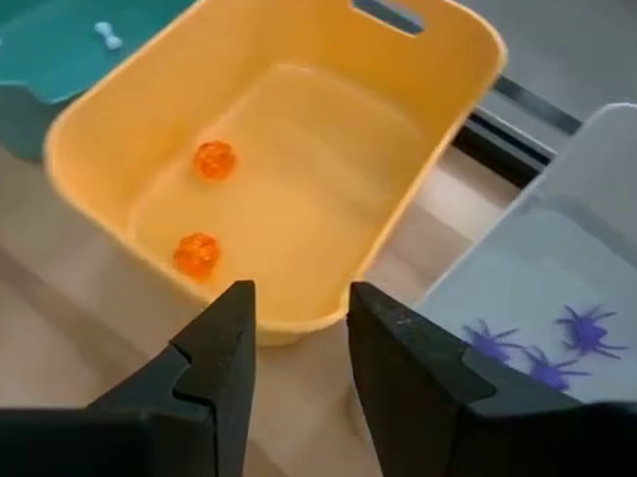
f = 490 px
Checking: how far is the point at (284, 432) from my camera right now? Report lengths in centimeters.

Somewhere near 22.6 cm.

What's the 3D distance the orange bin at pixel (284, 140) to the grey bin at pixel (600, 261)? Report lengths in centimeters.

Around 19.1 cm.

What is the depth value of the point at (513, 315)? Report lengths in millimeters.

That's 266 mm.

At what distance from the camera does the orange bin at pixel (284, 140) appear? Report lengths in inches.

Looks like 11.7 in.

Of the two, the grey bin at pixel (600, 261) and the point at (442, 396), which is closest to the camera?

the point at (442, 396)

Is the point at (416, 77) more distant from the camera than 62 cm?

No

